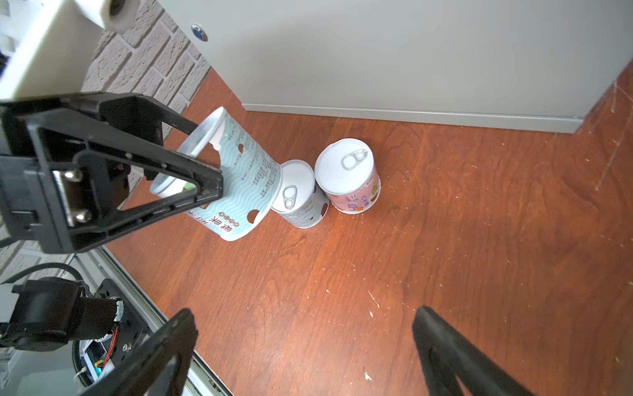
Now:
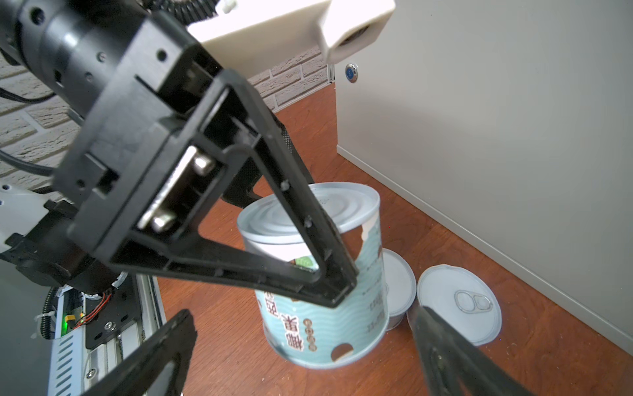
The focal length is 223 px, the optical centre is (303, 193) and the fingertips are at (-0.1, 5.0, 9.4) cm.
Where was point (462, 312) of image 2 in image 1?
[348, 170]
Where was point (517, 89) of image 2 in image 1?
out of view
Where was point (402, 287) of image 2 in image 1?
[305, 180]
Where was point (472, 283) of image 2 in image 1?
[351, 145]
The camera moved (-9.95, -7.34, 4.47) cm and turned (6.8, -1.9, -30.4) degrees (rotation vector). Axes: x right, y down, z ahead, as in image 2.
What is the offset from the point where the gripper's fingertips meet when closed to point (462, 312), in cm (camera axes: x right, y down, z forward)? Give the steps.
Same point in image 1: (348, 170)
Lens distortion: small
Corrected for the turn = (348, 170) rotated by (-6.8, 1.9, 30.4) degrees = (354, 223)
Disparity in x = 354 − 462 = -108 px
Pixels from centre = 354 − 303 = 51 px
Depth = (focal length × move right − pixels from centre × move ahead) ÷ disparity = (223 × (-9.95) − 51 × 4.47) ÷ (-108) = (-2218.85 − 227.97) ÷ (-108) = -2446.82 ÷ (-108) = 22.7 cm
Right of the camera ≈ 16.3 cm
Down from the camera ≈ 11.4 cm
Offset = (right, down, depth) − fingertips = (16.3, 11.4, 22.7) − (-0.1, 5.0, 9.4) = (16.4, 6.4, 13.3) cm
Between the fingers? no
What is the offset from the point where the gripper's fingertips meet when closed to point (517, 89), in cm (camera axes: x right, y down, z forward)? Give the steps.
Same point in image 1: out of view, so can't triangulate
Depth ≈ 20.1 cm
Right of the camera ≈ 19.5 cm
Down from the camera ≈ -8.8 cm
Offset = (right, down, depth) − fingertips = (19.5, -8.8, 20.1) − (-0.1, 5.0, 9.4) = (19.6, -13.8, 10.7) cm
Between the fingers? no
